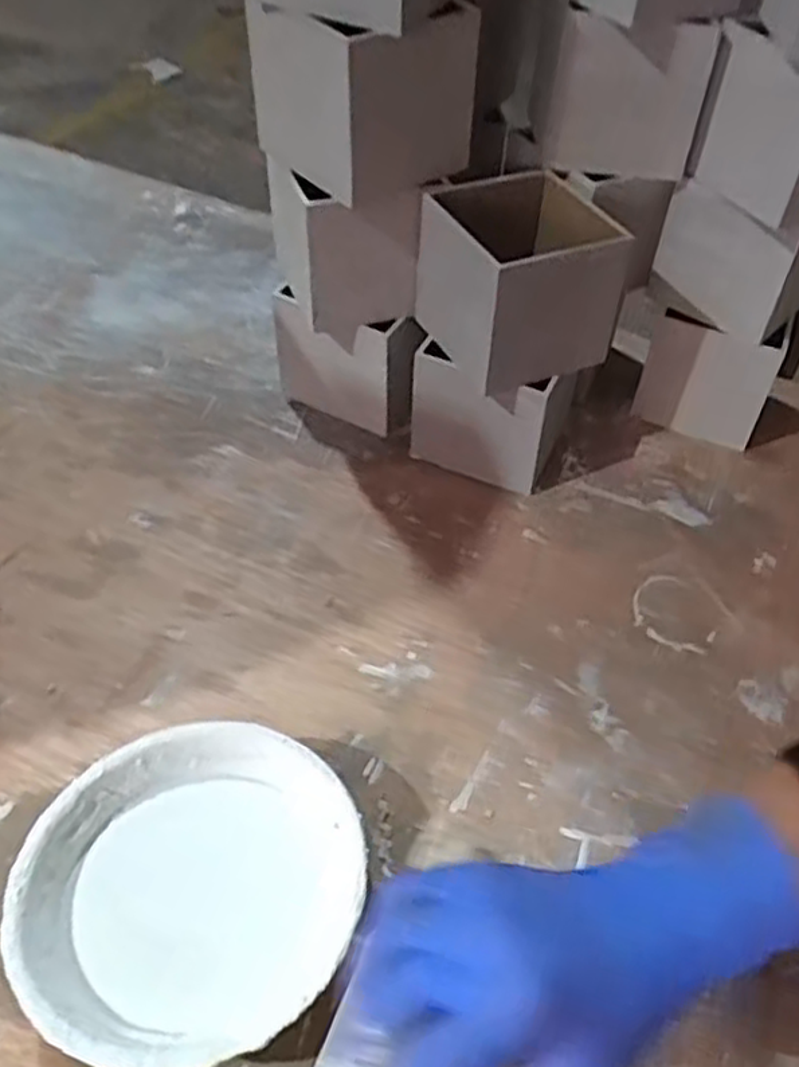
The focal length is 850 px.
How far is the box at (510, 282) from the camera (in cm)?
65.0
